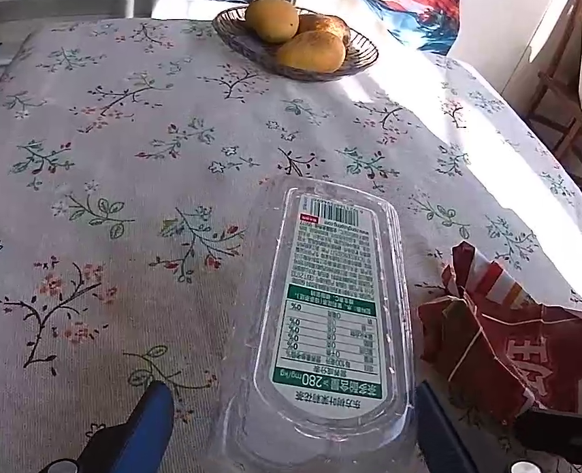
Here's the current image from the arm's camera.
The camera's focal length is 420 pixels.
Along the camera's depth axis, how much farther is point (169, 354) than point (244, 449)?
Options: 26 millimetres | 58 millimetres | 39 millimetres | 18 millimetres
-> 58 millimetres
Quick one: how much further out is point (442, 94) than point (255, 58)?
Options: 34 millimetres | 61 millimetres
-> 61 millimetres
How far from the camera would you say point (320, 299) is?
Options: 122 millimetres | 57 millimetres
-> 122 millimetres
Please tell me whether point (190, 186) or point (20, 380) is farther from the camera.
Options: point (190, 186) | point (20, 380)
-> point (190, 186)
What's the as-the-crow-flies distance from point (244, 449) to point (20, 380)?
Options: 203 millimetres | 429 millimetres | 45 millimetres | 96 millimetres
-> 96 millimetres
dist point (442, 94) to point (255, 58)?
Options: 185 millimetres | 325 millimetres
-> 185 millimetres
